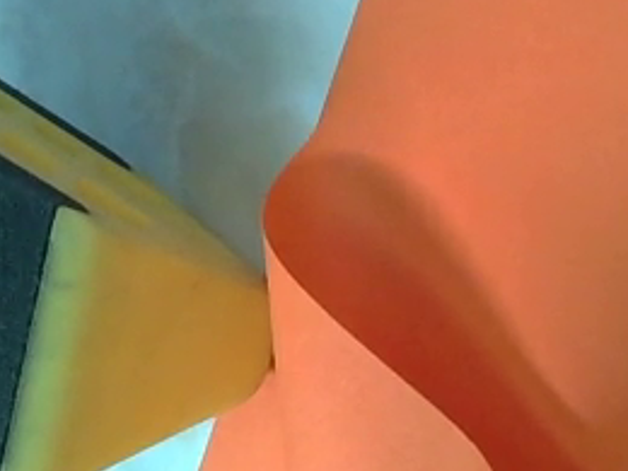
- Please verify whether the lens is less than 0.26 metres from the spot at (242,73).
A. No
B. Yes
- B
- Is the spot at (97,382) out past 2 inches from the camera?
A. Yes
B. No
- A
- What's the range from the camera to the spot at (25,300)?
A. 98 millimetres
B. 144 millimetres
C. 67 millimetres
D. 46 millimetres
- A
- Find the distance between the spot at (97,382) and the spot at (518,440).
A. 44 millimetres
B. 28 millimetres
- A
